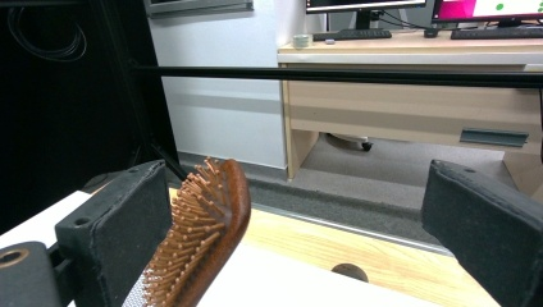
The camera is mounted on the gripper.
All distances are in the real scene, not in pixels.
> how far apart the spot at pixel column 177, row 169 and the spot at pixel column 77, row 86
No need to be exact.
2 feet.
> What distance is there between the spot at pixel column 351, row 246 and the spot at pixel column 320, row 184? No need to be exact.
4 feet.
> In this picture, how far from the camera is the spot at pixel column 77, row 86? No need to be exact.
4 feet.
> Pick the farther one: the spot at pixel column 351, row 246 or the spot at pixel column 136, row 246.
The spot at pixel column 351, row 246.
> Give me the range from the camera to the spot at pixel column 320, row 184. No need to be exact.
5 feet.
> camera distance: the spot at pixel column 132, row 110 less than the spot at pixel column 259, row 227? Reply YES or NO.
NO.
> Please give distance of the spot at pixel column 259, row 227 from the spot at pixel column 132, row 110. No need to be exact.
4 feet.
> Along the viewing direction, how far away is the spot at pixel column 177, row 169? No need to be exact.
5 feet.
